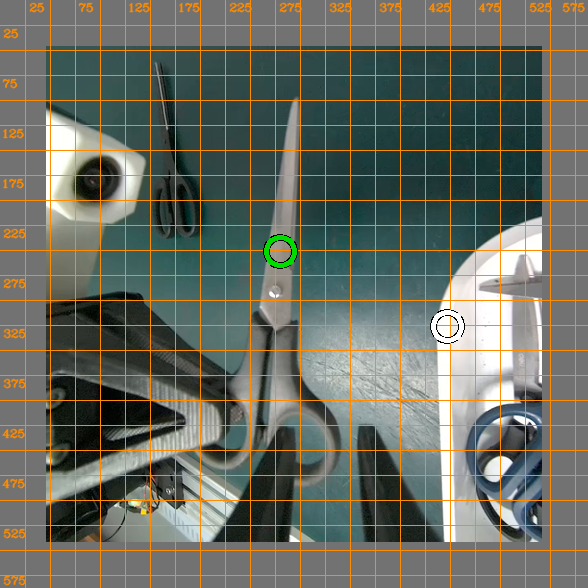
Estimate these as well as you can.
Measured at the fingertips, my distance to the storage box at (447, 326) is 82 millimetres.
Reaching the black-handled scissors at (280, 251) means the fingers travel 13 millimetres to the left, 54 millimetres up and 35 millimetres forward.
